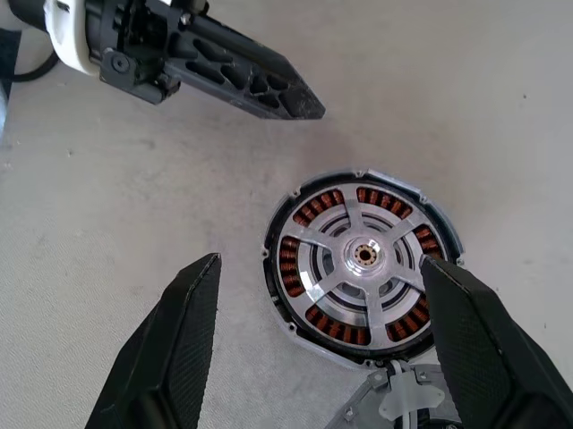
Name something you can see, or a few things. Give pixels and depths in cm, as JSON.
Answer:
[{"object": "motor housing", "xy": [363, 262], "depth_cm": 15.2}]

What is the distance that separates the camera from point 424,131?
0.222m

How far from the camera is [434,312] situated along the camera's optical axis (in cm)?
9.5

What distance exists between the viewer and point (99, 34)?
0.135m

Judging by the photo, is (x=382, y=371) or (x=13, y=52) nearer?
(x=382, y=371)

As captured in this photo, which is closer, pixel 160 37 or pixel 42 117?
pixel 160 37

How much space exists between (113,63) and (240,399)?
5.98 inches

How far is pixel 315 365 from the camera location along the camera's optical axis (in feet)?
0.527

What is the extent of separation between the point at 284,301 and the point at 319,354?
1.02 inches

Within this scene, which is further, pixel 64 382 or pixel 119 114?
pixel 119 114

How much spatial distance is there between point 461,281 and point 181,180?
0.161m

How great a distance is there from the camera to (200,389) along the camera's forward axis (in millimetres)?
79

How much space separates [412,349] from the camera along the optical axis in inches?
5.50

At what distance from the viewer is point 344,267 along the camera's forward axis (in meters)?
0.152

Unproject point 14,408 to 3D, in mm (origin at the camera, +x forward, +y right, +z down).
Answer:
(159, -122, 90)

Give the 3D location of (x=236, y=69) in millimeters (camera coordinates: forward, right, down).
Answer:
(148, -19, -61)

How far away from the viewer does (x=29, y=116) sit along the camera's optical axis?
22.2cm

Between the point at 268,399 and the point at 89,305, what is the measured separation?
102 millimetres
